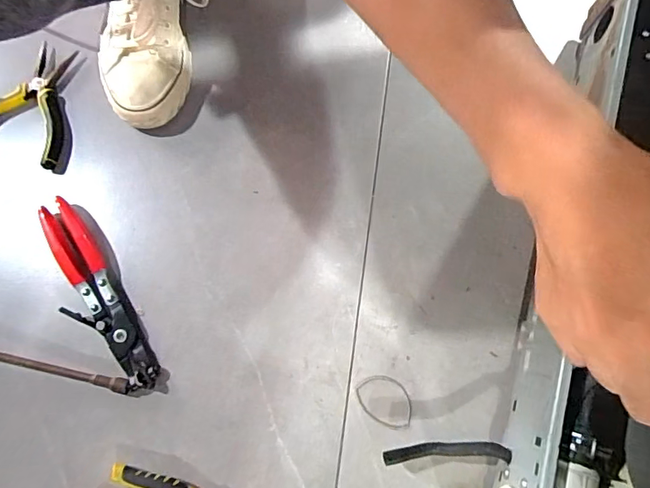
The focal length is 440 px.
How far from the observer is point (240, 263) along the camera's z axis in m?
0.453

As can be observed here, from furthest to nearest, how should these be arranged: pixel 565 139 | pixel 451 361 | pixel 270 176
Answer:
pixel 270 176 → pixel 451 361 → pixel 565 139

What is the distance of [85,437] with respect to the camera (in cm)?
39.4

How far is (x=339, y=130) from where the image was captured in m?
0.489

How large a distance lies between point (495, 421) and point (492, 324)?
8.9 cm

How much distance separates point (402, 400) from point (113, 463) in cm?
26.5

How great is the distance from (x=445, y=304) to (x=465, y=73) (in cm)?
27.8

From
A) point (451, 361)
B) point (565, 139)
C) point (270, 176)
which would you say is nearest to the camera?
point (565, 139)

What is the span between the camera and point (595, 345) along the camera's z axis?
0.210m

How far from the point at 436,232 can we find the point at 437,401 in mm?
164

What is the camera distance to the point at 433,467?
402mm

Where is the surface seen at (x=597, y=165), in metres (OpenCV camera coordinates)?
(0.115, -0.033, 0.189)

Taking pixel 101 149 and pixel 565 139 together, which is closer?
pixel 565 139

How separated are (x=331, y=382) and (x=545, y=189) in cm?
28.3

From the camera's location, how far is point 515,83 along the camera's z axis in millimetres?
198

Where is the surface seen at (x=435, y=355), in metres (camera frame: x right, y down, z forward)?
(0.106, 0.107, 0.428)

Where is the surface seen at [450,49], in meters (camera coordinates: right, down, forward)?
(0.059, -0.092, 0.209)

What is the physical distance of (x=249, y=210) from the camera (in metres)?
0.463

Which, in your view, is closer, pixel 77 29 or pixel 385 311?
pixel 385 311

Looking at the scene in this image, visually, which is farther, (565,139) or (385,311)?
(385,311)

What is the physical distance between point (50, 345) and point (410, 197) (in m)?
0.381

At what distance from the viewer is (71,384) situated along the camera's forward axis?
392mm

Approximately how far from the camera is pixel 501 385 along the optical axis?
1.381ft
